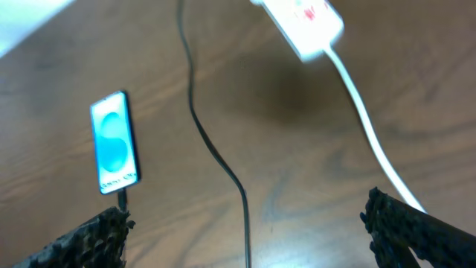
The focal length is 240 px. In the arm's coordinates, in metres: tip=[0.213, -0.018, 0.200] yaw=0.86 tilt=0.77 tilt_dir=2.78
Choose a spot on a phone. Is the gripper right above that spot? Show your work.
Phone: pixel (116, 158)
Where the gripper would land: (290, 209)
Error right in the picture ≈ -0.261 m
Error up in the picture ≈ 0.070 m
Picture right, in the arm's axes = (cos(yaw), sin(yaw)) = (cos(0.86), sin(0.86)) = (0.652, 0.758)
Picture up, in the arm's axes = (-sin(yaw), cos(yaw)) = (-0.758, 0.652)
Move = error right × picture right + error up × picture up = -0.261 × (0.652, 0.758) + 0.070 × (-0.758, 0.652) = (-0.223, -0.152) m
Goal = tip + move = (0.213, -0.018) + (-0.223, -0.152) = (-0.010, -0.170) m
Distance to move = √((-0.223)² + (-0.152)²) = 0.270 m
Lined up (within 0.02 m)? 0.270 ≥ 0.02, so no
